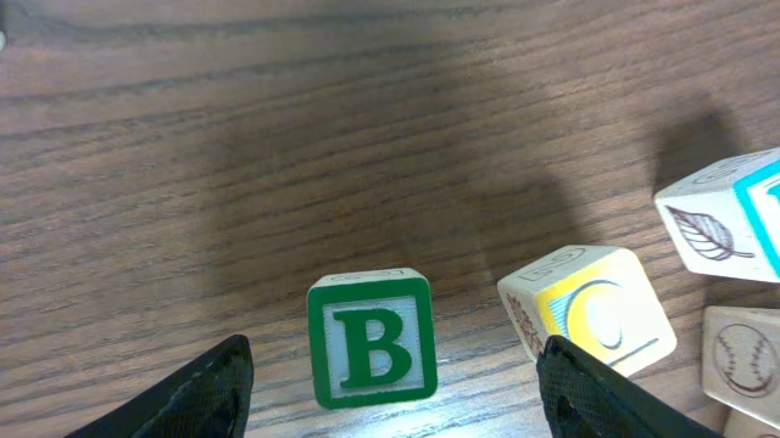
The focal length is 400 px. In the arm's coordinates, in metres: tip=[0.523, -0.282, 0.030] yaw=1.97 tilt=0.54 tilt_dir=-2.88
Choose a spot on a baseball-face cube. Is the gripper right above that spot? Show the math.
Baseball-face cube: at (744, 359)
Spot straight below the gripper: (389, 359)
Offset right in the image ≈ 0.107 m
Offset up in the image ≈ -0.006 m
Image right, in the arm's axes = (cos(yaw), sin(yaw)) = (cos(1.97), sin(1.97)) = (-0.389, 0.921)
Image up, in the arm's axes = (-sin(yaw), cos(yaw)) = (-0.921, -0.389)
Move = offset right · image right + offset up · image up = 0.107 · (-0.389, 0.921) + (-0.006) · (-0.921, -0.389) = (-0.036, 0.101) m
Target = tip + move = (0.523, -0.282) + (-0.036, 0.101) = (0.487, -0.181) m
Length of the move = √((-0.036)² + 0.101²) = 0.107 m
Lined up (within 0.02 m)? 0.107 ≥ 0.02, so no
